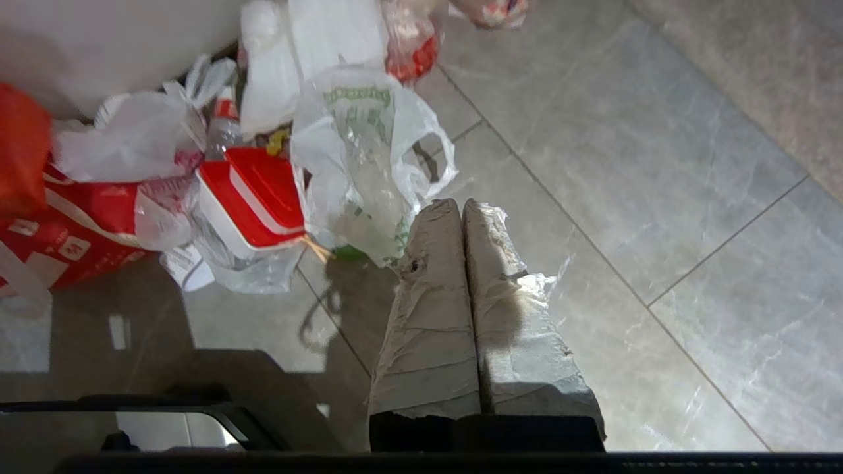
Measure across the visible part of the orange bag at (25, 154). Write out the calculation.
Physical size: about 15.3 cm
Endpoints: (25, 94), (25, 215)
Size in the image = 215 - 94 = 121 px
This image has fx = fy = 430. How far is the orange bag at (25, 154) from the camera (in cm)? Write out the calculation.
Depth = focal length * physical size / size in the image = 430 * 15.3 / 121 = 54.4 cm
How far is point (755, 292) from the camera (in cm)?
68.3
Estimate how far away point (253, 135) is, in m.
0.632
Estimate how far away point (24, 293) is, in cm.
54.1
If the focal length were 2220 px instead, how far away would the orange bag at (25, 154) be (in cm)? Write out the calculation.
Depth = focal length * physical size / size in the image = 2220 * 15.3 / 121 = 280.7 cm
